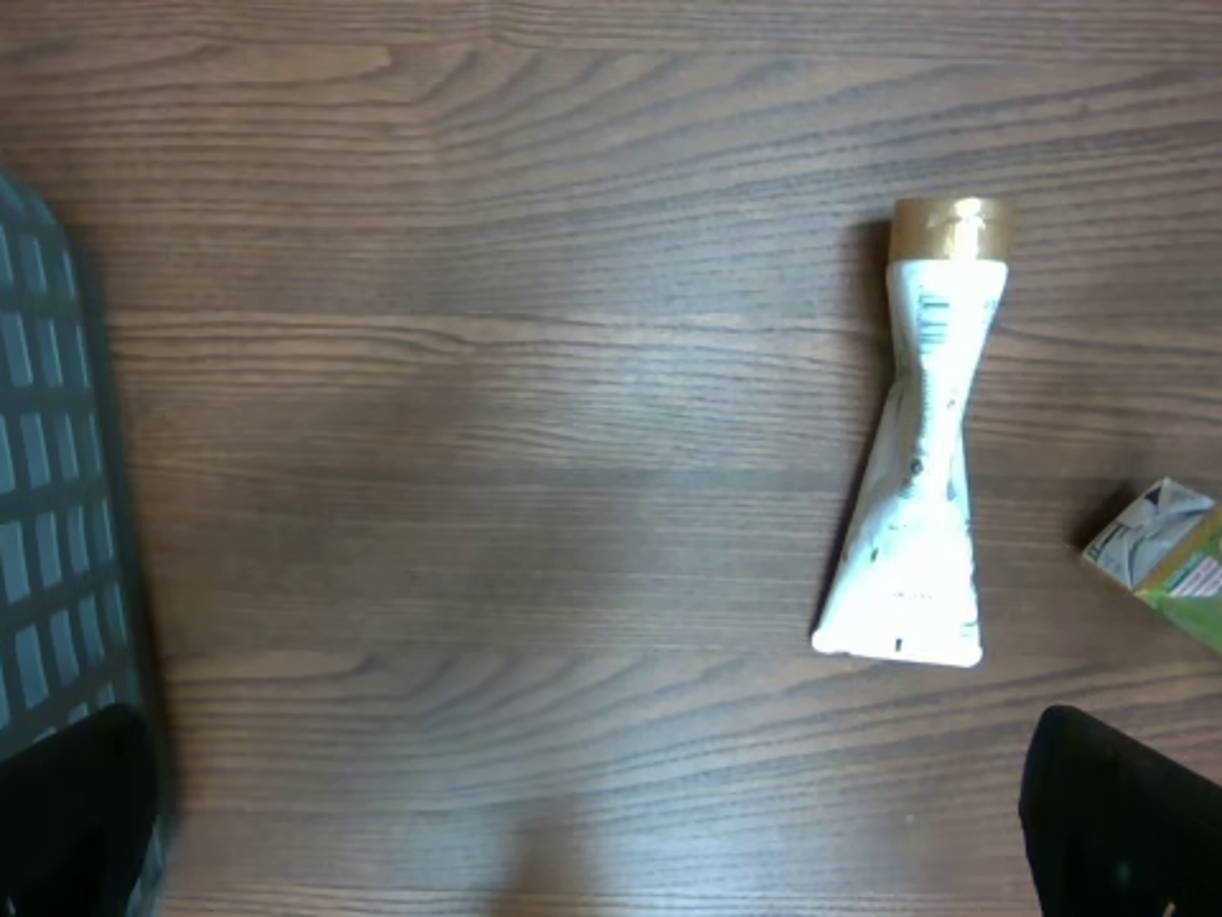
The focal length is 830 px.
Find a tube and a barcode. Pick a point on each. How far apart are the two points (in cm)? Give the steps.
Tube: at (897, 612), depth ≈ 37.8 cm
Barcode: at (933, 306), depth ≈ 33.7 cm
Offset across the image ≈ 13.2 cm
Depth offset = 37.8 - 33.7 = 4.1 cm
Total distance = sqrt(offset across the image^2 + depth offset^2) = sqrt(13.2^2 + 4.1^2) = 13.8 cm
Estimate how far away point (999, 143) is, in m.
0.39
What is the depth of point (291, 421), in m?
0.39
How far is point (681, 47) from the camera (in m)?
0.38
